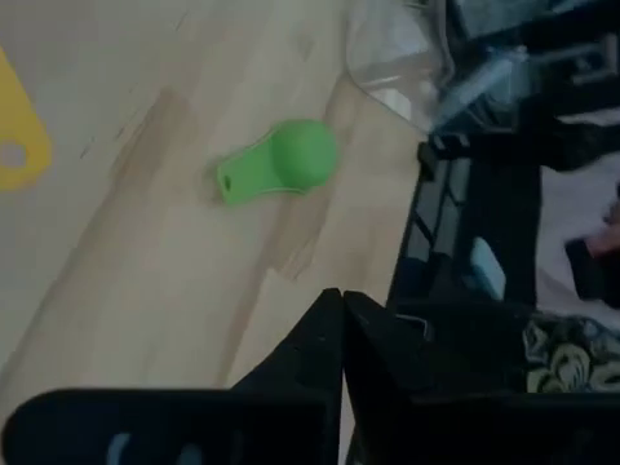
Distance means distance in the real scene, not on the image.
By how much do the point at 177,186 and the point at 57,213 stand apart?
0.247ft

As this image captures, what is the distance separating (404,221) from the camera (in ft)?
1.744

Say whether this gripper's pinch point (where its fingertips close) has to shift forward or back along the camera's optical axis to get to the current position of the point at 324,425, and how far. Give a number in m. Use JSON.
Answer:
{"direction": "back", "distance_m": 0.075}

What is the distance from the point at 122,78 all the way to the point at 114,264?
10.9 cm

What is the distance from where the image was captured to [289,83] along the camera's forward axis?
1.178ft

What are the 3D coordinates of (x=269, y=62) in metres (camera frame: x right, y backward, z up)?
(-0.033, -0.339, 0.137)

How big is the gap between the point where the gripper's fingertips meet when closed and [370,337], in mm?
35

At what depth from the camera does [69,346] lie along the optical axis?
0.221 metres

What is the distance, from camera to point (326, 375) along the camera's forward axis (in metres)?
0.062

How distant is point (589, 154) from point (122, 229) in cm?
60.5

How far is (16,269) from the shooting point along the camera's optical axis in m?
0.202

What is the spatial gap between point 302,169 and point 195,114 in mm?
94

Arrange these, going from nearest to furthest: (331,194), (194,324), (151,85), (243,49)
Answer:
(151,85) → (194,324) → (243,49) → (331,194)

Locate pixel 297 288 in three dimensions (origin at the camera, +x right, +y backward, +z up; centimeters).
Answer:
(-1.1, -36.8, -4.9)

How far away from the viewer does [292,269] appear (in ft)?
1.188

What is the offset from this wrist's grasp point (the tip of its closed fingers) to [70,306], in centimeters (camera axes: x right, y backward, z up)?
(-13.8, -11.2, -2.0)

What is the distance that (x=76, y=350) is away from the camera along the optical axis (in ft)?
0.735

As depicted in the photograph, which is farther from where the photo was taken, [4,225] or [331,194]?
[331,194]

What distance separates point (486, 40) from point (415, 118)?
6.95 inches

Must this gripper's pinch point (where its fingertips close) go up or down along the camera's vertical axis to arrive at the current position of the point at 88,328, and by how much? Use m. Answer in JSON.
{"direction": "down", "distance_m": 0.033}

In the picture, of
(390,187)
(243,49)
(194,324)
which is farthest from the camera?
(390,187)

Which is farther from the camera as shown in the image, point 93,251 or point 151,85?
point 151,85

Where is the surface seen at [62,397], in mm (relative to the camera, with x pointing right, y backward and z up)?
(-20, -34, -14)

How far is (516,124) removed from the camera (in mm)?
571

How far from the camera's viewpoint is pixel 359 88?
446mm

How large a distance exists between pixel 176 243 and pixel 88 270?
2.26 inches

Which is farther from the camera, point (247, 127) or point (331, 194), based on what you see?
point (331, 194)
